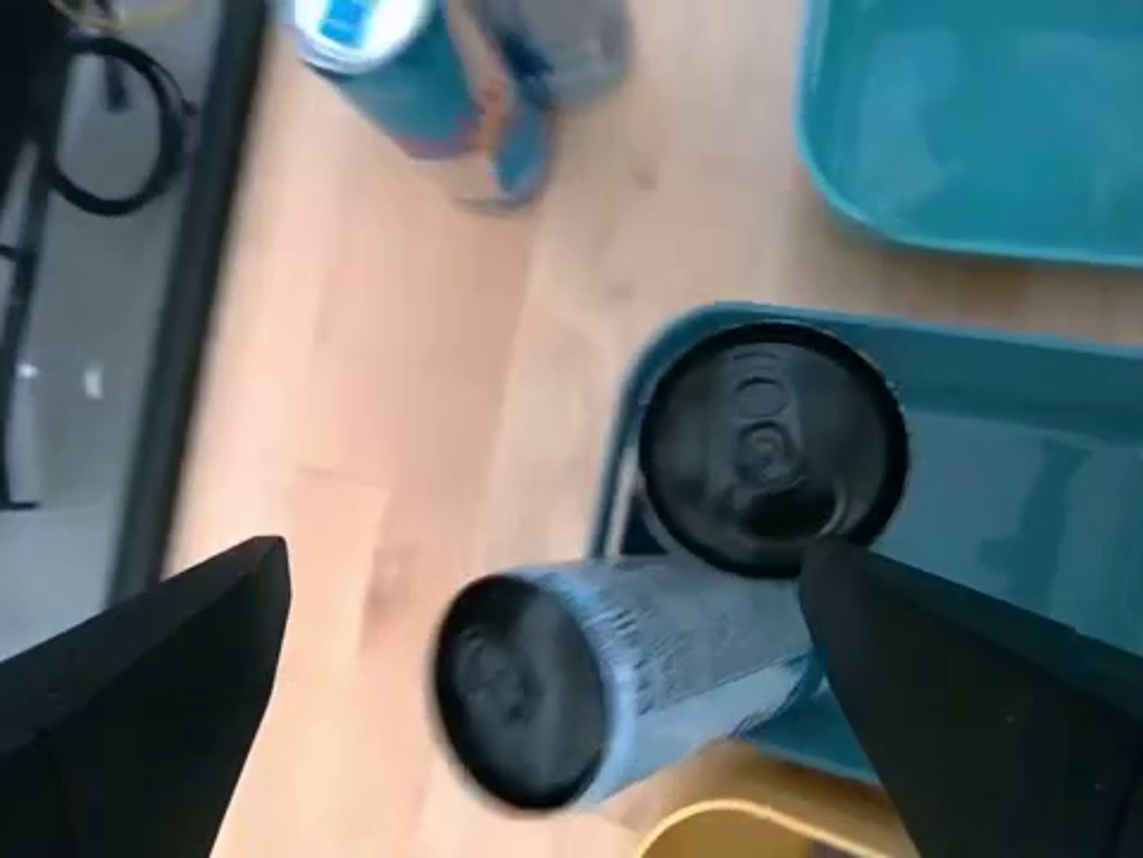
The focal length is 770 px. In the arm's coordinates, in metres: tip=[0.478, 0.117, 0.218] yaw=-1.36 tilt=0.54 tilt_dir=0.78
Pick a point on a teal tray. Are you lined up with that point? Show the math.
Teal tray: at (1075, 496)
Spot straight below the gripper: (643, 547)
Error right in the image ~ 0.135 m
Error up in the image ~ 0.014 m
Image right, in the arm's axes = (cos(yaw), sin(yaw)) = (cos(-1.36), sin(-1.36)) = (0.209, -0.978)
Image up, in the arm's axes = (-sin(yaw), cos(yaw)) = (0.978, 0.209)
Move = error right * image right + error up * image up = 0.135 * (0.209, -0.978) + 0.014 * (0.978, 0.209) = (0.042, -0.129) m
New position = tip + move = (0.478, 0.117) + (0.042, -0.129) = (0.520, -0.012) m
Distance to move = sqrt(0.042**2 + (-0.129)**2) = 0.136 m
Lined up (within 0.02 m)? 0.136 >= 0.02, so no
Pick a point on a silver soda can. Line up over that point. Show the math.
Silver soda can: at (610, 658)
Spot straight below the gripper: (643, 547)
Error right in the image ~ -0.004 m
Error up in the image ~ -0.023 m
Image right, in the arm's axes = (cos(yaw), sin(yaw)) = (cos(-1.36), sin(-1.36)) = (0.209, -0.978)
Image up, in the arm's axes = (-sin(yaw), cos(yaw)) = (0.978, 0.209)
Move = error right * image right + error up * image up = -0.004 * (0.209, -0.978) + (-0.023) * (0.978, 0.209) = (-0.023, -0.001) m
New position = tip + move = (0.478, 0.117) + (-0.023, -0.001) = (0.455, 0.116) m
Distance to move = sqrt((-0.023)**2 + (-0.001)**2) = 0.023 m
Lined up before the move (within 0.02 m)? 0.023 >= 0.02, so no
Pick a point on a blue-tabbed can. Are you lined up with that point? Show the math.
Blue-tabbed can: at (403, 51)
Spot straight below the gripper: (643, 547)
Error right in the image ~ -0.064 m
Error up in the image ~ 0.140 m
Image right, in the arm's axes = (cos(yaw), sin(yaw)) = (cos(-1.36), sin(-1.36)) = (0.209, -0.978)
Image up, in the arm's axes = (-sin(yaw), cos(yaw)) = (0.978, 0.209)
Move = error right * image right + error up * image up = -0.064 * (0.209, -0.978) + 0.140 * (0.978, 0.209) = (0.124, 0.092) m
New position = tip + move = (0.478, 0.117) + (0.124, 0.092) = (0.602, 0.209) m
Distance to move = sqrt(0.124**2 + 0.092**2) = 0.154 m
Lined up (within 0.02 m)? 0.154 >= 0.02, so no
